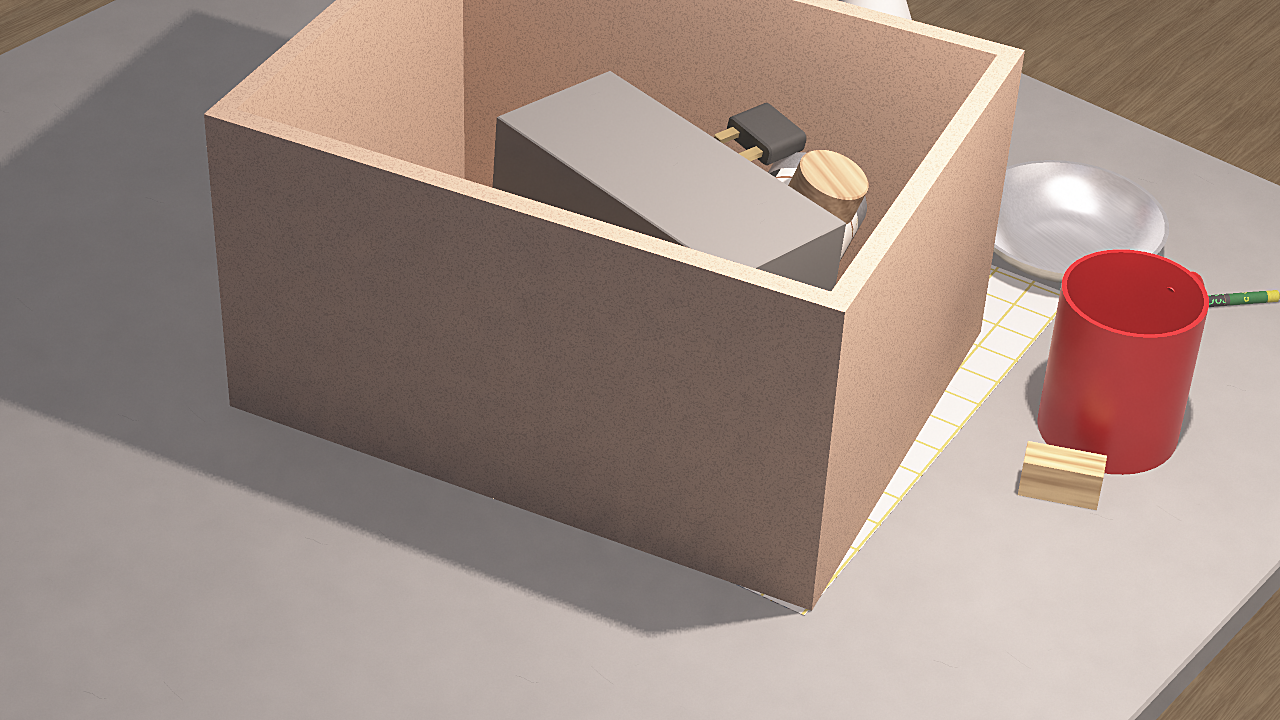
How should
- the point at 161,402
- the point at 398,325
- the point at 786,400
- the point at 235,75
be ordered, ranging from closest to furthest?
the point at 786,400 → the point at 398,325 → the point at 161,402 → the point at 235,75

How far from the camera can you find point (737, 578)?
144.2cm

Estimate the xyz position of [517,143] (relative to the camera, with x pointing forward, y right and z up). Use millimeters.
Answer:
(1467, -73, 130)

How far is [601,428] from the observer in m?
1.422

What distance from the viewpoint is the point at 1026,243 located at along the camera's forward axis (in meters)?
1.720

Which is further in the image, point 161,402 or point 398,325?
point 161,402

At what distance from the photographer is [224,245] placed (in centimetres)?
147.4

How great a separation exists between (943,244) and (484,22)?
1.269ft

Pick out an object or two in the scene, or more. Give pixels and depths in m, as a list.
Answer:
- box [661,180]: 1.433 m
- bowl [1073,216]: 1.747 m

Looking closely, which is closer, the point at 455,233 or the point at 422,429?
the point at 455,233

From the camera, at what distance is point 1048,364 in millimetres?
1542

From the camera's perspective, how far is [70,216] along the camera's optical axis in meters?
1.712

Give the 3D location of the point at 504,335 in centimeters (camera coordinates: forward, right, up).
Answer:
(141.4, -7.8, 1.4)

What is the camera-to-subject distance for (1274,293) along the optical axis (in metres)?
1.679

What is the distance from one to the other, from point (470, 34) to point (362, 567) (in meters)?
0.417

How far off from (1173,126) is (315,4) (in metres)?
1.578

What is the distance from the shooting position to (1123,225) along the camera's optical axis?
173.1cm

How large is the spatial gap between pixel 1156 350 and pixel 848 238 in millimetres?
202
